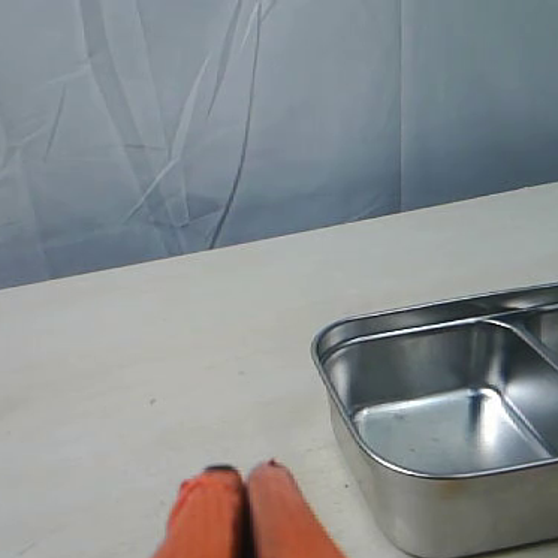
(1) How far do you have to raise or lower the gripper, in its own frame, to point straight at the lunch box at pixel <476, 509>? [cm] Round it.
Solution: down 12 cm
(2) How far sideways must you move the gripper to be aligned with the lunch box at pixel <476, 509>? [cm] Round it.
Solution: right 10 cm
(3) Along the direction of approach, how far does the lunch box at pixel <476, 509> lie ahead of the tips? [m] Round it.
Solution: 0.17 m
